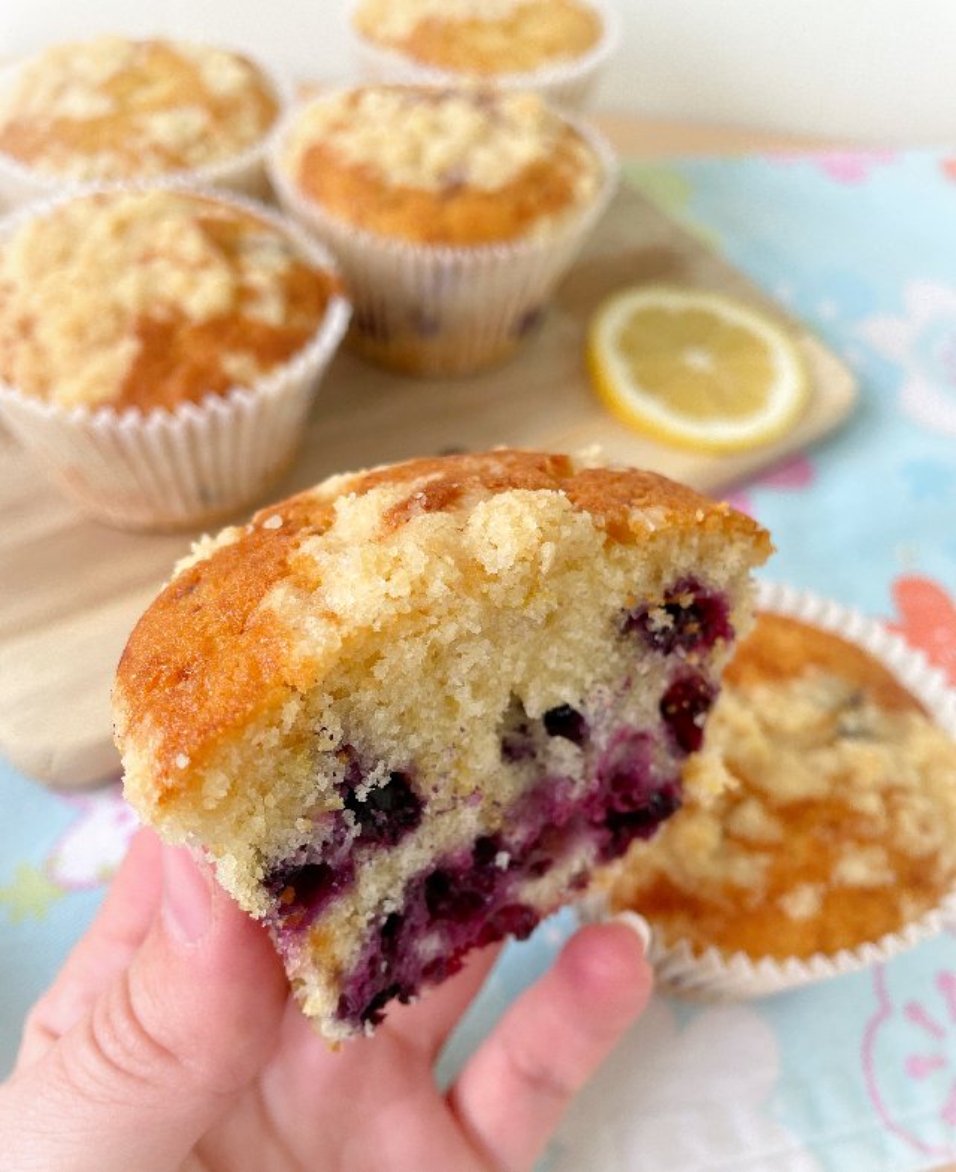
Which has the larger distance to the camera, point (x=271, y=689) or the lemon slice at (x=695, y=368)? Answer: lemon slice at (x=695, y=368)
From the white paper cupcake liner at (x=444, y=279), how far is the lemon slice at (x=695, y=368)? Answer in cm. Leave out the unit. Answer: 5.8
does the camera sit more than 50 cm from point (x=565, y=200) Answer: no
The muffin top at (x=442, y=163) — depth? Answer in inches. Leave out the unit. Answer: 13.3
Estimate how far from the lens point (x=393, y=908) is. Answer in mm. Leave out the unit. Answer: 227
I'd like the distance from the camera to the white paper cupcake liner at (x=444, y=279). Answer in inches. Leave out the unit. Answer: 13.3
